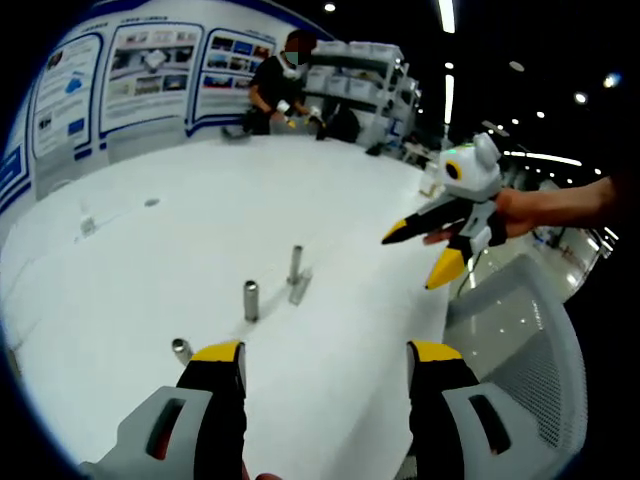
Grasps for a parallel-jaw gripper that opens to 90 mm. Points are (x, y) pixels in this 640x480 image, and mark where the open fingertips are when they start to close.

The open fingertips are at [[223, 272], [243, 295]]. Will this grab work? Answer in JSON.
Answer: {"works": false, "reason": "misses"}

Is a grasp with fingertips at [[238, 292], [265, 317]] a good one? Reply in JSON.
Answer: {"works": true}

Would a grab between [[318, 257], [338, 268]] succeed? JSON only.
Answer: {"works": false, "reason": "misses"}

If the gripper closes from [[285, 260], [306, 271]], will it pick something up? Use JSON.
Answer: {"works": true}

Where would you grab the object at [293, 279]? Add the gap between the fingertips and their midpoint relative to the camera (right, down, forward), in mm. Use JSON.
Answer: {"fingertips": [[280, 275], [309, 260]], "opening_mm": 50, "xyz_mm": [-35, 29, 265]}

